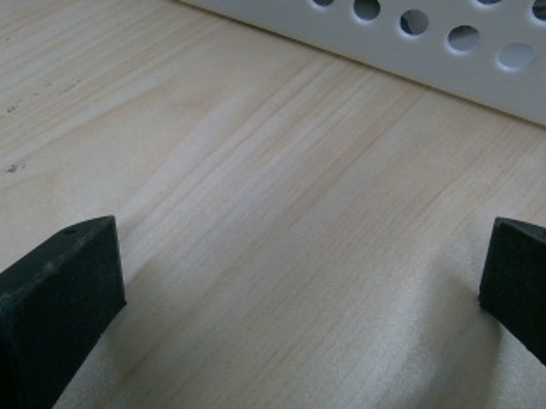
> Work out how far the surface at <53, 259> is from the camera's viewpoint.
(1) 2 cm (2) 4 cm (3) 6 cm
(3) 6 cm
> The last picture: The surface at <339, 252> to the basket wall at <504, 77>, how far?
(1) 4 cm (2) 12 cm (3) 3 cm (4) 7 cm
(4) 7 cm
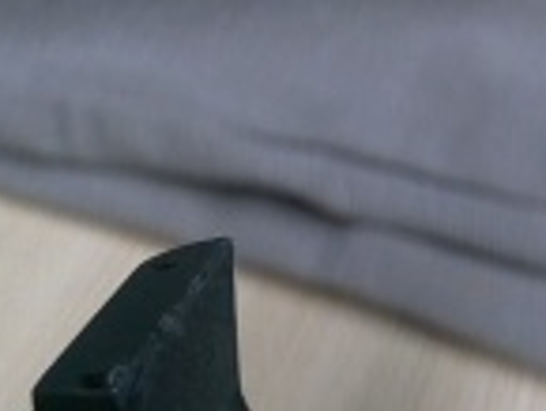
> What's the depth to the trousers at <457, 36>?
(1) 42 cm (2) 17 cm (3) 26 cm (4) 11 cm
(2) 17 cm
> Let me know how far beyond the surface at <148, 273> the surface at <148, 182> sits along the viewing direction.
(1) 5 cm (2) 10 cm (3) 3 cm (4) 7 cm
(4) 7 cm
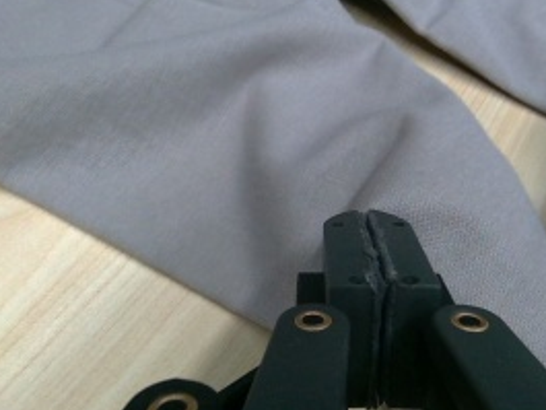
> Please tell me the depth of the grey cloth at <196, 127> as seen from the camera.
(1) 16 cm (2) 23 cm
(1) 16 cm
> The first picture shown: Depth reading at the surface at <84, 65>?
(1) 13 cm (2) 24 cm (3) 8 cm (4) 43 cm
(1) 13 cm
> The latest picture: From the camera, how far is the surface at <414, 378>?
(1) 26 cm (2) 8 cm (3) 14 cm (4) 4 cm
(2) 8 cm
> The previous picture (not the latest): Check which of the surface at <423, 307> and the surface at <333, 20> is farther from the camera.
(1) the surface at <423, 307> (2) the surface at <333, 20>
(2) the surface at <333, 20>
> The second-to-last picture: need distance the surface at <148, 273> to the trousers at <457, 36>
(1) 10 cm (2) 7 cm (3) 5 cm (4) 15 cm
(1) 10 cm
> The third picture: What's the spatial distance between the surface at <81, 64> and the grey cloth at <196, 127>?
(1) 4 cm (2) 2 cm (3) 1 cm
(1) 4 cm
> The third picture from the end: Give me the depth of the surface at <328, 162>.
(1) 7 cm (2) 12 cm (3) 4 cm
(2) 12 cm
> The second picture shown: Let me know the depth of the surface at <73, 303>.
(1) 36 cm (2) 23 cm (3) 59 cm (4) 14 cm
(4) 14 cm
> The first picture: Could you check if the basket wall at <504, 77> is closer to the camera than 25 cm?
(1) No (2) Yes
(2) Yes
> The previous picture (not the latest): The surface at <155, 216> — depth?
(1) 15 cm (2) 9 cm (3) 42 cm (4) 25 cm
(1) 15 cm
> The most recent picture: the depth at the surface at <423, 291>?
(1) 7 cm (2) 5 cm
(1) 7 cm
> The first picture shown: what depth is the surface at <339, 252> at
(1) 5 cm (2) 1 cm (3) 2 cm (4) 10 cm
(4) 10 cm
